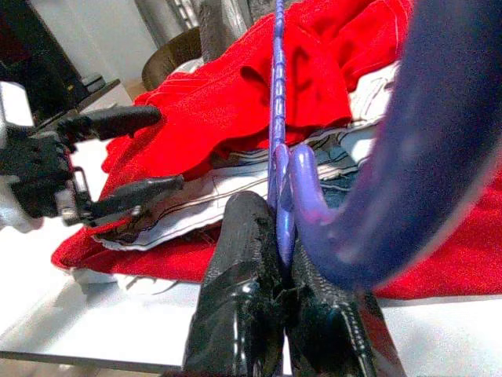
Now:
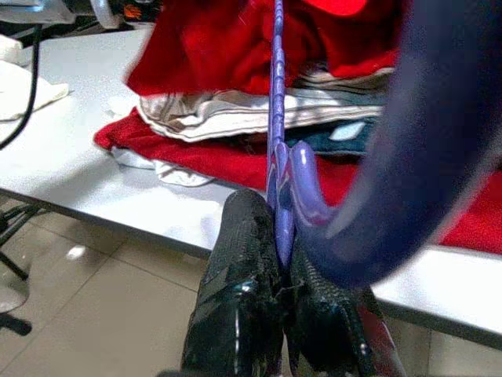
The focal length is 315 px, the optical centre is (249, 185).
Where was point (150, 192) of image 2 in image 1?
[117, 310]
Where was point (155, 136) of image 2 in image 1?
[110, 252]
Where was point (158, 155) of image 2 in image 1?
[117, 269]
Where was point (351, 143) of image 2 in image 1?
hidden
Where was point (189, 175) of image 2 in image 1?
[153, 282]
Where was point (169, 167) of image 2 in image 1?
[132, 277]
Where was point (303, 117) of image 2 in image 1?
hidden
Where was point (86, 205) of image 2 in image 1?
[51, 343]
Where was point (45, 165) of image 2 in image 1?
[2, 305]
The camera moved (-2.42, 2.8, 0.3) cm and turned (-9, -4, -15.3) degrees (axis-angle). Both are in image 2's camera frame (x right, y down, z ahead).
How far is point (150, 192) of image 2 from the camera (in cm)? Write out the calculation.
Same point in image 1: (117, 310)
Lens distortion: small
Corrected for the turn = (117, 310) rotated by (9, 4, 15.3) degrees = (127, 220)
Disparity in y = 220 - 192 = 28 px
Pixels from centre = 220 - 185 = 35 px
Depth = (focal length * move down - pixels from centre * move ahead) / disparity = (315 * 2.8 - 35 * 0.3) / 28 = (882 - 10.5) / 28 = 871.5 / 28 = 31.1 cm
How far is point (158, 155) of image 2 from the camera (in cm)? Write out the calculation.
Same point in image 1: (117, 269)
Lens distortion: small
Corrected for the turn = (117, 269) rotated by (9, 4, 15.3) degrees = (134, 184)
Disparity in y = 184 - 155 = 29 px
Pixels from centre = 184 - 185 = -1 px
Depth = (focal length * move down - pixels from centre * move ahead) / disparity = (315 * 2.8 - (-1) * 0.3) / 29 = (882 - (-0.3)) / 29 = 882.3 / 29 = 30.4 cm
